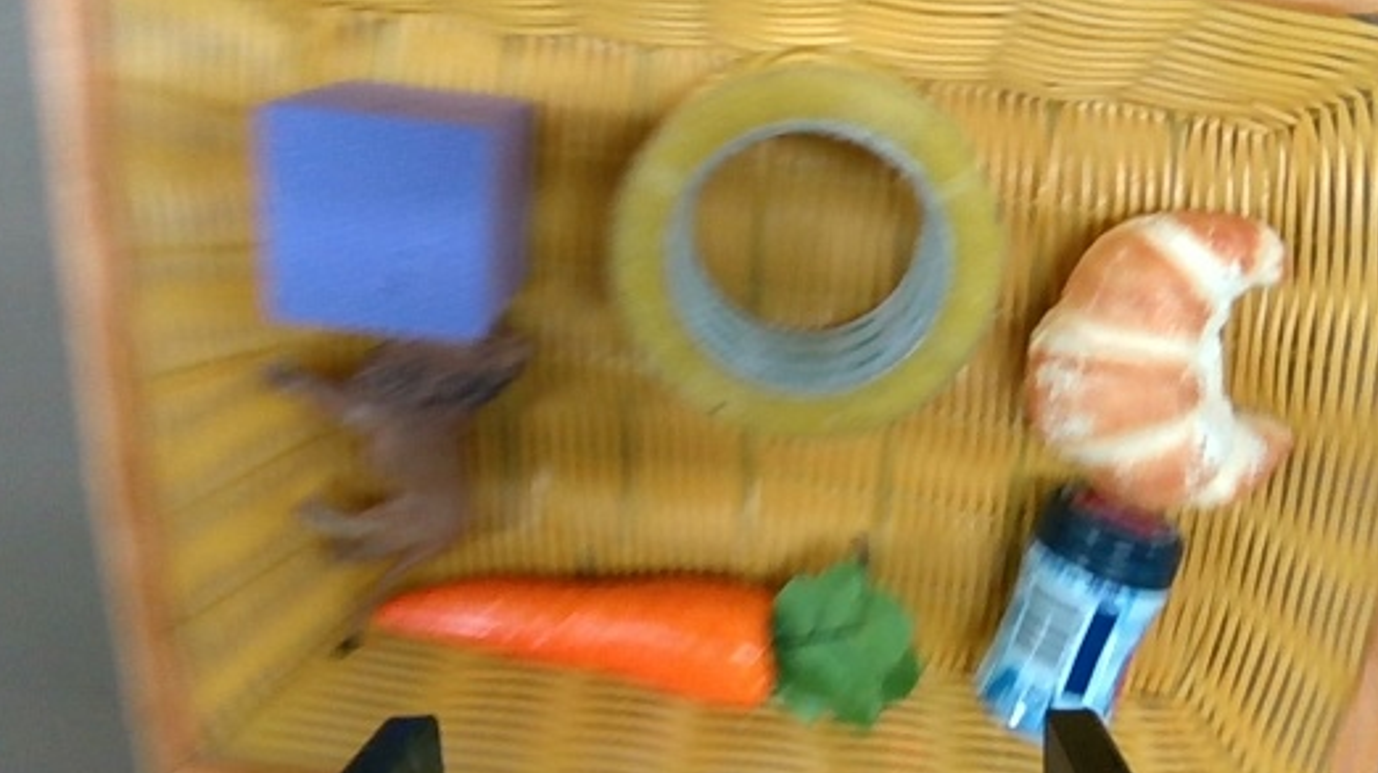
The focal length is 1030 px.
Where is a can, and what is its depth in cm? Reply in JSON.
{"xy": [1078, 613], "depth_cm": 32.7}
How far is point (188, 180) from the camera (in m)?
0.296
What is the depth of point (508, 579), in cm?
36.3
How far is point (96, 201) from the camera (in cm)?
27.4
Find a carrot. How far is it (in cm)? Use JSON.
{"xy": [597, 629], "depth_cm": 35.4}
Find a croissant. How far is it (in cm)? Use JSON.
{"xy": [1154, 362], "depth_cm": 30.4}
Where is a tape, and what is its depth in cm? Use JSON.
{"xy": [811, 246], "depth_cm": 34.3}
